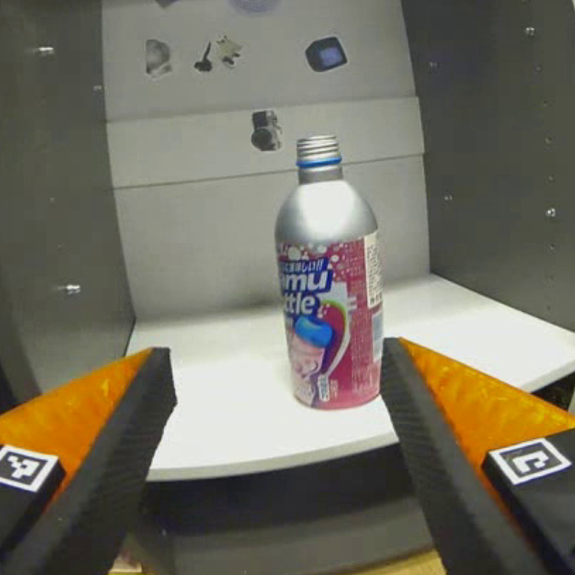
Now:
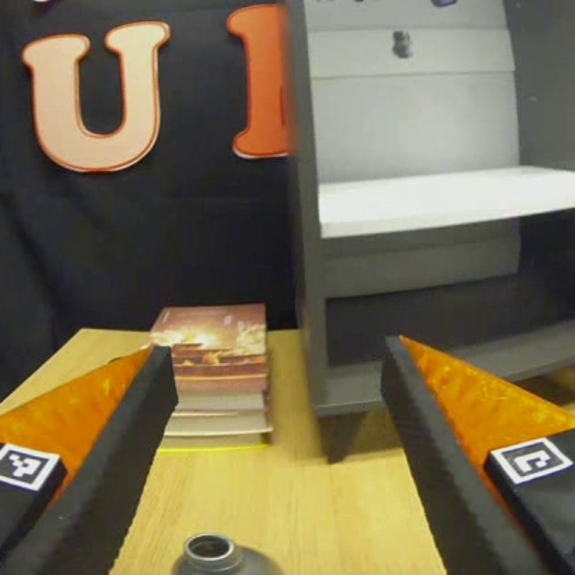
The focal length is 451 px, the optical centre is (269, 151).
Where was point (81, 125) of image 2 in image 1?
out of view
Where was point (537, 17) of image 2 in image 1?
[459, 86]
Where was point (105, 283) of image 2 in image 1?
out of view
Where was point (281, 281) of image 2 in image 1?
hidden
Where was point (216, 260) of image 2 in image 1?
hidden
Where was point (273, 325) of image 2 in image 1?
hidden
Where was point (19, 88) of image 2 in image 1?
out of view
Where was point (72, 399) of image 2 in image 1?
on the gripper
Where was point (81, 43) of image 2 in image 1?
out of view
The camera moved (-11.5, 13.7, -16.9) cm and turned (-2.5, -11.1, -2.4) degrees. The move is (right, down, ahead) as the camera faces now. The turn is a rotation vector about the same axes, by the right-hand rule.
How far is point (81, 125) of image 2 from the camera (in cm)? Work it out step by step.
Same point in image 1: out of view, so can't triangulate
Estimated depth ≈ 83.8 cm
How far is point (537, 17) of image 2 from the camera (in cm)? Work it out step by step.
Same point in image 1: (459, 86)
Lens distortion: too large to triangulate
Estimated depth ≈ 54.5 cm
